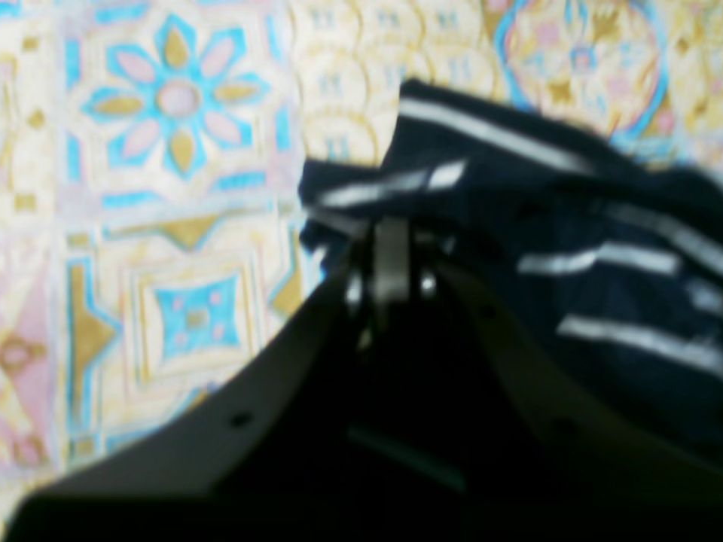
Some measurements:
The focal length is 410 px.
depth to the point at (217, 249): 16.5 cm
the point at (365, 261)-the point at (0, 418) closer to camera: the point at (365, 261)
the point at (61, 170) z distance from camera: 16.6 cm
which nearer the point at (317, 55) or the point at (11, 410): the point at (11, 410)
